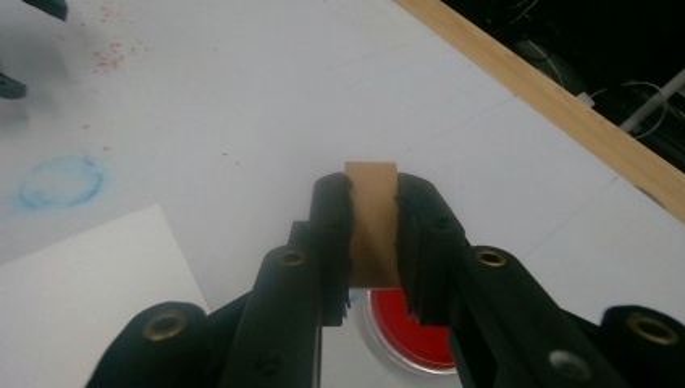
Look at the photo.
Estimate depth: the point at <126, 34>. around 0.333 metres
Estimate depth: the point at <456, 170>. around 0.290 metres
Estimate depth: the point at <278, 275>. around 0.068 metres
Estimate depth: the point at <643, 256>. around 0.267 metres
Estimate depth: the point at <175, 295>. around 0.204 metres
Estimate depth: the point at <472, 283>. around 0.066 metres
